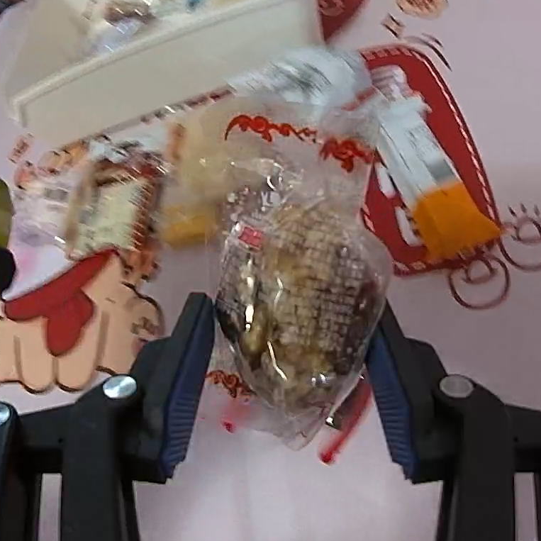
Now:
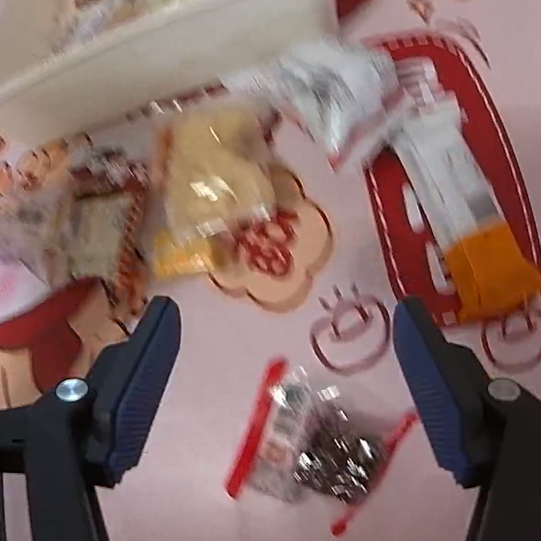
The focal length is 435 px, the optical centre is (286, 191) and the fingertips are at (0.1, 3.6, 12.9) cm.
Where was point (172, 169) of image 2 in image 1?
[183, 157]
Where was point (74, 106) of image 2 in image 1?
[95, 109]
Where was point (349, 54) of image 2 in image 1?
[329, 55]
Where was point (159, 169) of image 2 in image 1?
[171, 157]
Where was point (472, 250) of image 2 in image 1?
[434, 206]
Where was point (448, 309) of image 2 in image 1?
[417, 259]
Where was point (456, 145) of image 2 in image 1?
[420, 127]
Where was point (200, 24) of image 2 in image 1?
[206, 36]
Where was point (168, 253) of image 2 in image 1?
[178, 226]
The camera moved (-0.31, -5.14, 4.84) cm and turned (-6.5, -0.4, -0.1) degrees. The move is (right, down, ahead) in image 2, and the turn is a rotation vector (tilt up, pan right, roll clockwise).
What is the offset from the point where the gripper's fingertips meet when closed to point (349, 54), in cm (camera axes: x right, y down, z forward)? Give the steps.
Match in image 1: (329, 55)
Lens distortion: small
Without the rotation = (329, 55) rotated by (6.5, 0.4, 0.1) degrees = (334, -1)
Shift in y = -1 − 54 = -55 px
Pixels from centre = -1 − 191 = -192 px
Depth = (focal length × move down − pixels from centre × move ahead) ÷ shift = (435 × (-5.14) − (-192) × 4.84) ÷ (-55) = (-2235.9 − (-929.28)) ÷ (-55) = -1306.62 ÷ (-55) = 23.8 cm
Right of the camera ≈ 3.6 cm
Down from the camera ≈ -7.8 cm
Offset = (right, down, depth) − fingertips = (3.6, -7.8, 23.8) − (0.1, 3.6, 12.9) = (3.5, -11.4, 10.9) cm
If I closed now, would that point be between the fingertips? no
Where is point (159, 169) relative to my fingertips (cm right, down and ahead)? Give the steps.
Match in image 1: (171, 157)
Lens distortion: small
Without the rotation = (171, 157) rotated by (6.5, 0.4, 0.1) degrees = (173, 107)
Shift in y = 107 − 169 = -62 px
Pixels from centre = 107 − 191 = -84 px
Depth = (focal length × move down − pixels from centre × move ahead) ÷ shift = (435 × (-5.14) − (-84) × 4.84) ÷ (-62) = (-2235.9 − (-406.56)) ÷ (-62) = -1829.34 ÷ (-62) = 29.5 cm
Right of the camera ≈ -8.9 cm
Down from the camera ≈ -1.5 cm
Offset = (right, down, depth) − fingertips = (-8.9, -1.5, 29.5) − (0.1, 3.6, 12.9) = (-9.0, -5.1, 16.6) cm
If I closed now, would that point be between the fingertips? no
